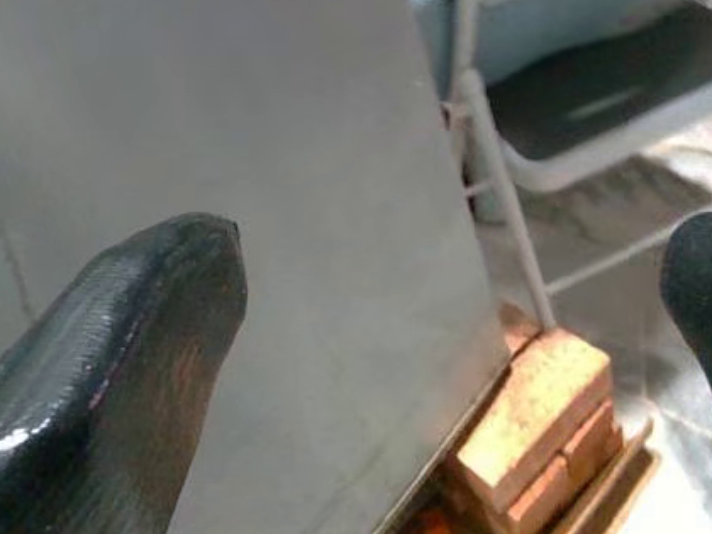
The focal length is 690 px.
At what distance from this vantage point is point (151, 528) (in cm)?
7.9

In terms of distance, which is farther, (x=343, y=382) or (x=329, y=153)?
(x=343, y=382)

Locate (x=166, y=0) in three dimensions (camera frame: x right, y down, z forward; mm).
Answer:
(-104, -147, 379)

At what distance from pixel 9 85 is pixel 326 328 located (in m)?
0.284

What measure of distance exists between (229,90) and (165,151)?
0.183 feet

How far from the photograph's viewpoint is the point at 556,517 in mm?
812

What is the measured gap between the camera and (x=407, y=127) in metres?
0.543

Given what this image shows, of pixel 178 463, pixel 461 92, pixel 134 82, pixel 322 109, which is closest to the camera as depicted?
pixel 178 463

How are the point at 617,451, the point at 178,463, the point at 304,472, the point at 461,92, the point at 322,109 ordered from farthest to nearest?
the point at 617,451, the point at 461,92, the point at 304,472, the point at 322,109, the point at 178,463

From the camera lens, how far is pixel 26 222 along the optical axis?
1.188 ft

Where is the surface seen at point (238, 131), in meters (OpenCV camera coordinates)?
(-0.074, -0.086, 0.436)

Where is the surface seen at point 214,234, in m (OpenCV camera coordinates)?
(-0.018, -0.004, 0.091)

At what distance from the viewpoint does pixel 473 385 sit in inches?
29.12

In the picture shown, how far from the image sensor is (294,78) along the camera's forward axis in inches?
17.91

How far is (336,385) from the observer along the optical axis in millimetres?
572

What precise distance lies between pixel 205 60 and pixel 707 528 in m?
0.756

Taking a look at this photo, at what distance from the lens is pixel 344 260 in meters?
0.536

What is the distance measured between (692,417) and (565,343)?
23.4cm

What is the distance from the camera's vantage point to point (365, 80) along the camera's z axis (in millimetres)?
498

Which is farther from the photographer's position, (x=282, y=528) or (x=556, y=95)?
(x=556, y=95)

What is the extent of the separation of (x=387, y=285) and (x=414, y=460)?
21.3 centimetres

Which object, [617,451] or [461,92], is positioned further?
[617,451]

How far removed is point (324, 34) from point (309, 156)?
0.084 metres
